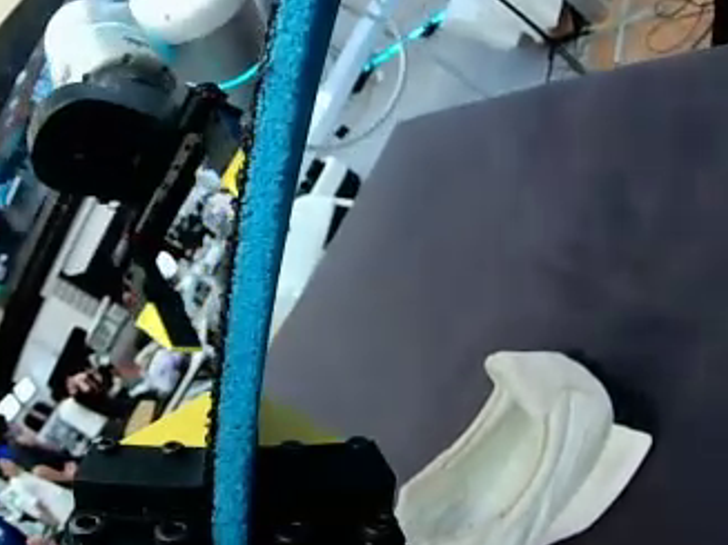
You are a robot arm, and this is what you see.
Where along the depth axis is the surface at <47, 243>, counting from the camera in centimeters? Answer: ~519.6 cm
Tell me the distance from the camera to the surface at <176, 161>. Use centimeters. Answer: ~25.4 cm
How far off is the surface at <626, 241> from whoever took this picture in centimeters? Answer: ~35.0 cm
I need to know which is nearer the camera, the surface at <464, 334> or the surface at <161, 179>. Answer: the surface at <161, 179>
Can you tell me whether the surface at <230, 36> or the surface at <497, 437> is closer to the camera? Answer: the surface at <497, 437>
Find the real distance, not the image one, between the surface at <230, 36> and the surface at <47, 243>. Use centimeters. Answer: ~627.5 cm
